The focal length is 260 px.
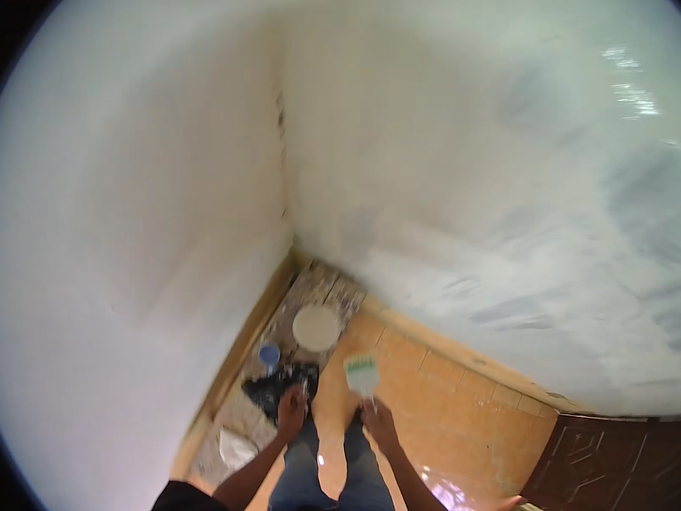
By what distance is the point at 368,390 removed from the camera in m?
0.509

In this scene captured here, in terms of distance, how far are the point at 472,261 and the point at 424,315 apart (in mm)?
487

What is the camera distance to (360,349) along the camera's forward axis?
1.371 meters

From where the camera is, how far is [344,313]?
3.147 feet

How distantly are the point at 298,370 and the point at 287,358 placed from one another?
0.062 meters

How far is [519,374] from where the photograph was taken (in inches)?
39.19

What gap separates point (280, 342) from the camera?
35.07 inches

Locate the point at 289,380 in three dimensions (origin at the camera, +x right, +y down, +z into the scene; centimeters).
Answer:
(-18.2, 42.6, 81.8)

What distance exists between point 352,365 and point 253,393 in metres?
0.482

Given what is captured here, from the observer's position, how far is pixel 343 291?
0.969 meters

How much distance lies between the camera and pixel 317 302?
95.4 cm

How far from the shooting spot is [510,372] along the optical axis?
105.6 cm

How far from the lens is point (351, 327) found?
1.408 metres

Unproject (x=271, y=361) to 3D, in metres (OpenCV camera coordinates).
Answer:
(-0.248, 0.364, 0.840)

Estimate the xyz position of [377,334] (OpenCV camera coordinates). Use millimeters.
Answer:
(202, 443, 1408)
